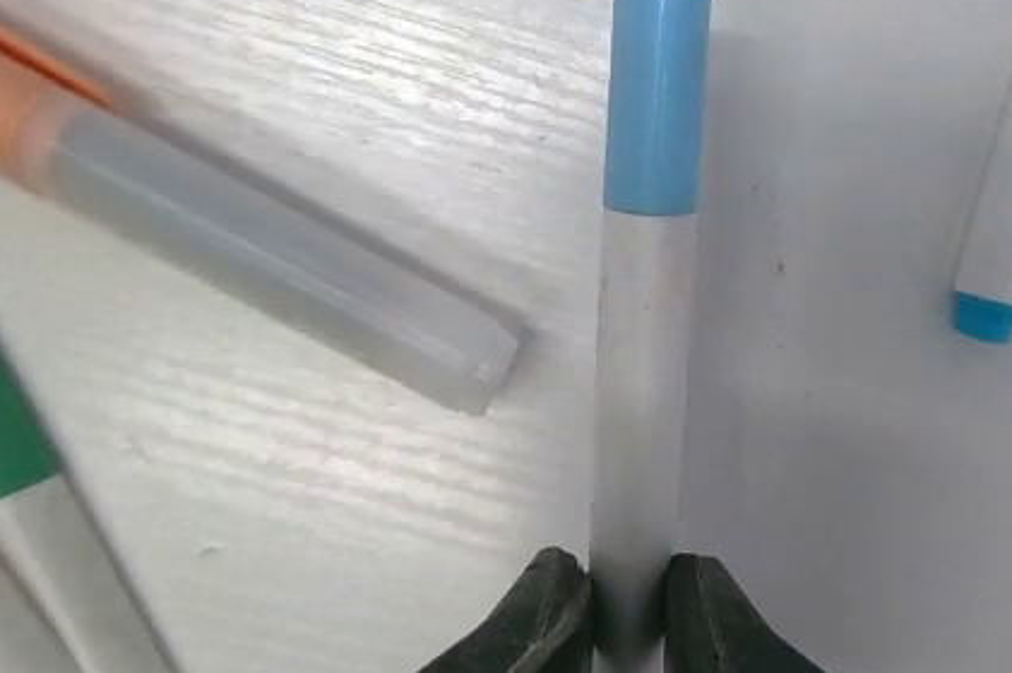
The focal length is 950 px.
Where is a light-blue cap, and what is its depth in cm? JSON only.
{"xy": [659, 49], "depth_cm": 11.4}
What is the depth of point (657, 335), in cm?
12.7
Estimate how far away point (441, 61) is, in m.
0.151
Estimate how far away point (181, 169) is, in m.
0.141
